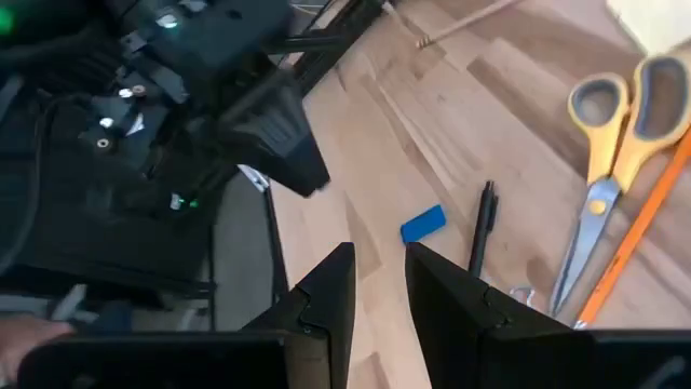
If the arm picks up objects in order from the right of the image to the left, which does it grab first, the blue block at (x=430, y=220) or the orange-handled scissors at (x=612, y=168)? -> the orange-handled scissors
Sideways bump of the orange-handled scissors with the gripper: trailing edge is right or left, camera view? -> left
